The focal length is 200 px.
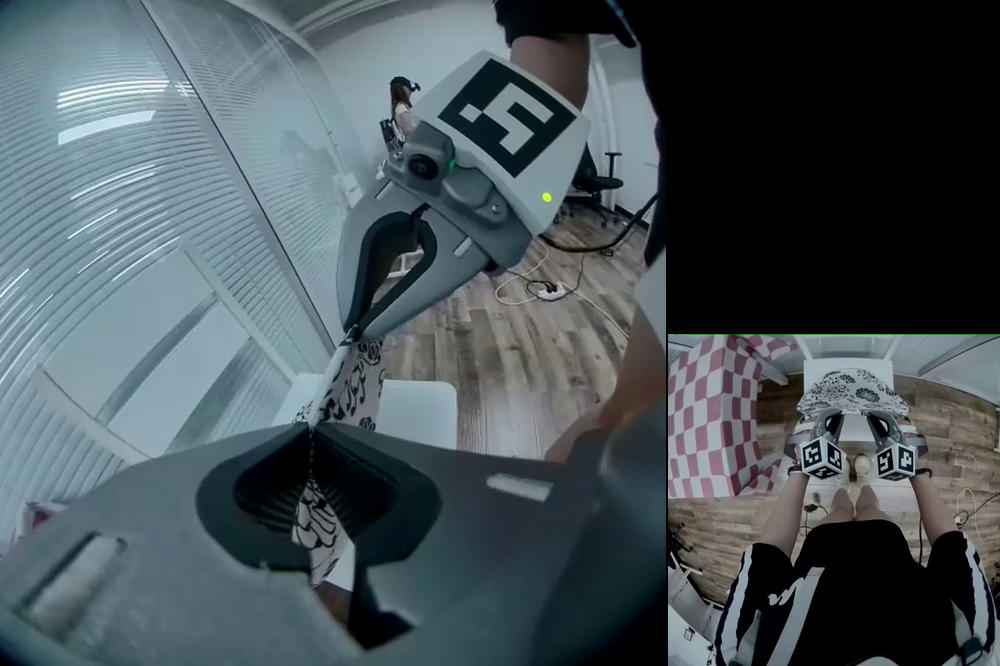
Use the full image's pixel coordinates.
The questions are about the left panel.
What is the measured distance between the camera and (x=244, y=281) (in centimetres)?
51.6

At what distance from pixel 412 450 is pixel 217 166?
0.708 m

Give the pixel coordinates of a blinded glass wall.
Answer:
[83,196]

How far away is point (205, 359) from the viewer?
326mm

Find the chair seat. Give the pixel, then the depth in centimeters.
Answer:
[421,411], 35.4 centimeters

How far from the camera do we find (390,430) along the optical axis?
34.2cm

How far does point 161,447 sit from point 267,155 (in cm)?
93.2

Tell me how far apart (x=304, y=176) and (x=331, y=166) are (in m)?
0.425

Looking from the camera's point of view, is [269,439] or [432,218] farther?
[432,218]

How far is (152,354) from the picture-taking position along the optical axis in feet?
0.802

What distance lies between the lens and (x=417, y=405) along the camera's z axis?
1.201ft

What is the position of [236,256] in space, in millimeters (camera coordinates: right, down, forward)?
(-266, -217, 488)

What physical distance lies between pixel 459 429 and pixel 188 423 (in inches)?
35.28

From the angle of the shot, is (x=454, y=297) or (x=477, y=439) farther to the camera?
(x=454, y=297)

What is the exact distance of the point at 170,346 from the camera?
275 millimetres

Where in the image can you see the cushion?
(352, 388)

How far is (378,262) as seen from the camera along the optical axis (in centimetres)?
15.4

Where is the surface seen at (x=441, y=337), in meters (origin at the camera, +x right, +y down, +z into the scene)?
(0.585, 0.026, 1.007)

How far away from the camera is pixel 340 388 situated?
0.134m

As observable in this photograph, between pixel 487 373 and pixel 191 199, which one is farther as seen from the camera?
pixel 487 373
